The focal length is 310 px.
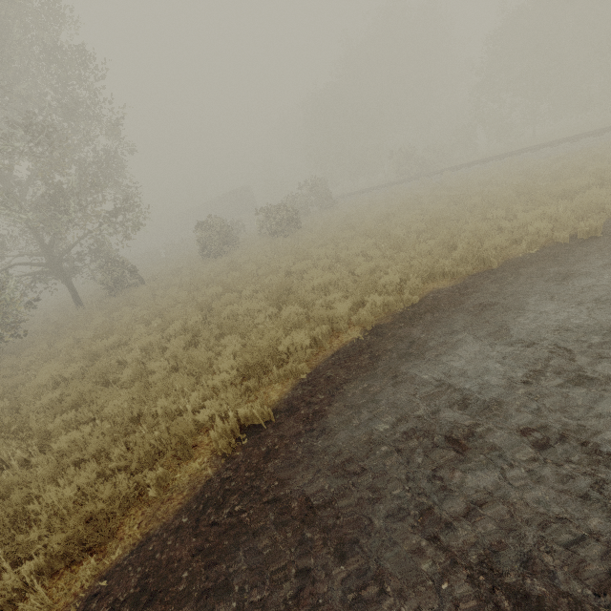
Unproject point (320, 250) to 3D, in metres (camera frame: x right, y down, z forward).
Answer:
(0.63, -2.33, 12.98)

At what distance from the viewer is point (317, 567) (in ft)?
9.62

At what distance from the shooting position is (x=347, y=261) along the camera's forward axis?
11.2 metres

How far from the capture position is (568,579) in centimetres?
237

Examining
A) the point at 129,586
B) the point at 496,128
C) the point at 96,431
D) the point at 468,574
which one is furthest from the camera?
the point at 496,128

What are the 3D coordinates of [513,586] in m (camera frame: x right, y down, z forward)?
(1.65, 2.23, 2.42)

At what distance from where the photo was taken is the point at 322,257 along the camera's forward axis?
12.0m

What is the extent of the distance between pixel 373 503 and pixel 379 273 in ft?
21.3

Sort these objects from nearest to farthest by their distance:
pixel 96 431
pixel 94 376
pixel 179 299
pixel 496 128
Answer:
pixel 96 431 < pixel 94 376 < pixel 179 299 < pixel 496 128

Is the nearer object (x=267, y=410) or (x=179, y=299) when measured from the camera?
(x=267, y=410)

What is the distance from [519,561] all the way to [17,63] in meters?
26.0

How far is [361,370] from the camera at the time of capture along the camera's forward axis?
5.48 meters

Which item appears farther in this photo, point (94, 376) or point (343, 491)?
point (94, 376)

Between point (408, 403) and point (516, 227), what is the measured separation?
7.15 metres

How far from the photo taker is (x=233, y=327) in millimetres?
8156

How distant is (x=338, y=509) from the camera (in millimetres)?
3377

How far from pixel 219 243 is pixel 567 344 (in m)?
20.2

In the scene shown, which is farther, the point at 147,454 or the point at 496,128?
the point at 496,128

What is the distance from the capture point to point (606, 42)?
874 inches

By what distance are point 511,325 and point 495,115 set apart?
31.3 m

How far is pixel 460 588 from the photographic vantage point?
2502 millimetres

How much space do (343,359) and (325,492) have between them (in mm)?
2678
